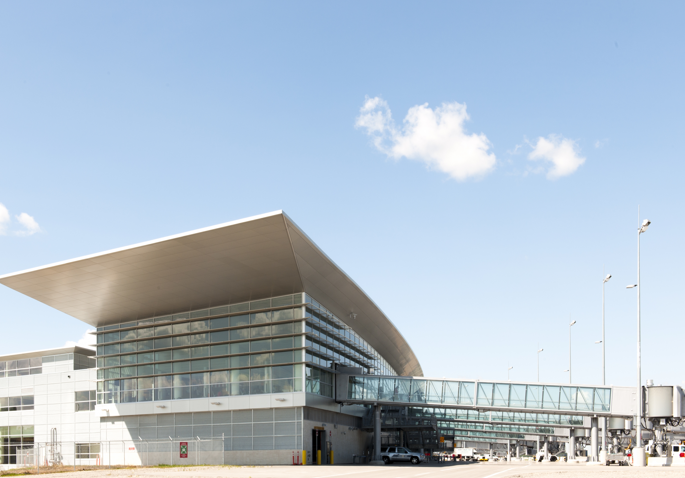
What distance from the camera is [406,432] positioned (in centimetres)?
7199

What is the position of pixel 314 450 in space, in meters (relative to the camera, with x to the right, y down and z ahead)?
(-1.92, 14.29, 44.06)

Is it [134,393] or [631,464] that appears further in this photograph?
[134,393]

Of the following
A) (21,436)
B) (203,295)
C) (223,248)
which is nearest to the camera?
(223,248)

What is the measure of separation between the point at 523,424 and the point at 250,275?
27.4m

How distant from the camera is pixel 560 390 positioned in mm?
46412

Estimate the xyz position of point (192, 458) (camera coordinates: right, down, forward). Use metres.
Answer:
(-10.22, 14.97, 44.40)

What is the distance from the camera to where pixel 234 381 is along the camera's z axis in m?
45.1

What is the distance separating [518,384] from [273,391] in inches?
698

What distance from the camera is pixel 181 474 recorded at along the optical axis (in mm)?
29728

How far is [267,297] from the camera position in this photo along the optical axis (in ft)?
147

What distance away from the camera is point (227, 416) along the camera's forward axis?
45.0 metres

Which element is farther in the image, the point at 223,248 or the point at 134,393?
the point at 134,393

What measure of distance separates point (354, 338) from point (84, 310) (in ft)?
70.8

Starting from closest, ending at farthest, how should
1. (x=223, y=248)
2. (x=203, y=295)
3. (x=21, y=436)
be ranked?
(x=223, y=248)
(x=203, y=295)
(x=21, y=436)

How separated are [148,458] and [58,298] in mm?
13278

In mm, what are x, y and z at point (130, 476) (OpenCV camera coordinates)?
(-9375, 10518, 28818)

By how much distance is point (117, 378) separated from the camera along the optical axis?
5066 cm

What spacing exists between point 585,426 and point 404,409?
71.0 feet

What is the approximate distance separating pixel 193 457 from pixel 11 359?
2508 cm

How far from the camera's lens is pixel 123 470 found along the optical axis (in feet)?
122

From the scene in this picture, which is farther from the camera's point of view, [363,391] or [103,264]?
[363,391]

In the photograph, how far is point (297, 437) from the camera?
138 ft
